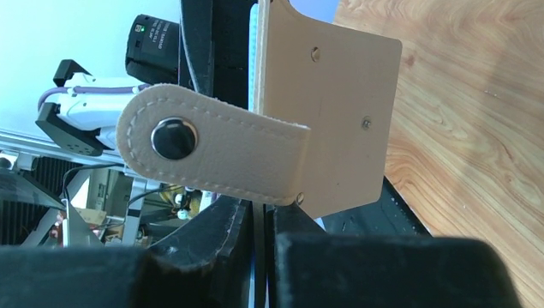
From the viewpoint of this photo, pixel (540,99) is 0.223 meters away.
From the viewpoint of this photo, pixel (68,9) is 0.698 meters away.
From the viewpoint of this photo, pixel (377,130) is 0.183 meters away.
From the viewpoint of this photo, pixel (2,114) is 0.786 meters away.
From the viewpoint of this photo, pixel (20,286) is 0.032 meters away.
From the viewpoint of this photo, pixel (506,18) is 0.262 meters away.
